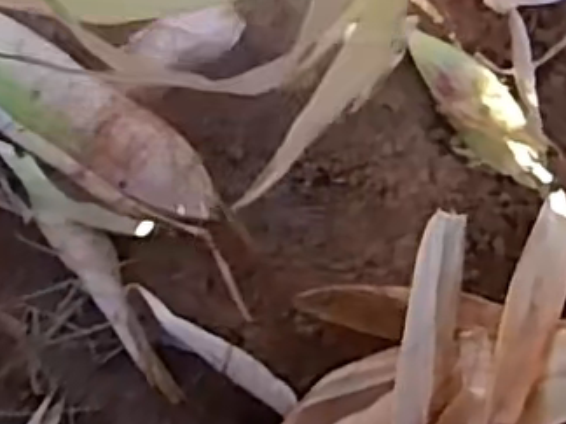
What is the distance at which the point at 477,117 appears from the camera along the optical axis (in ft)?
2.48

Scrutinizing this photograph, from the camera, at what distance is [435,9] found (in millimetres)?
767

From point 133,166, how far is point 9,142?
97mm

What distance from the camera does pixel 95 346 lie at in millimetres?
747

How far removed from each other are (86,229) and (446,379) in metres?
0.28

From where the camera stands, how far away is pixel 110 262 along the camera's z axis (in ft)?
2.45

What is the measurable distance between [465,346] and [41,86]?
0.35 meters

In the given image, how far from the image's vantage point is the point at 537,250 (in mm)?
712

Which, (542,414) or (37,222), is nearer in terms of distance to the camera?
(542,414)

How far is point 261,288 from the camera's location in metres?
0.76

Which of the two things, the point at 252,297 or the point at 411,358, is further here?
the point at 252,297

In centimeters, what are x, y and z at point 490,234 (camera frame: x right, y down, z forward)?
(16.0, 1.8, 77.1)

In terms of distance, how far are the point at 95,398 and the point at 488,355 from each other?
0.29 m

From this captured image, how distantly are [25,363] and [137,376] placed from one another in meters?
0.08

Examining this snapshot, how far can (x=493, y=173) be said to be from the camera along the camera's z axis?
30.08 inches

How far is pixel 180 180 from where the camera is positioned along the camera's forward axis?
2.386 ft

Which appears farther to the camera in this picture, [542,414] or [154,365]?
[154,365]

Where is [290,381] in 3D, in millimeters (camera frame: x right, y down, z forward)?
(6, 127, 746)

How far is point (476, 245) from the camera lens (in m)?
0.77

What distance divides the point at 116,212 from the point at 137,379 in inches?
5.00

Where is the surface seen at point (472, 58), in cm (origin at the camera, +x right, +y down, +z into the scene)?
(14.3, -11.6, 75.5)
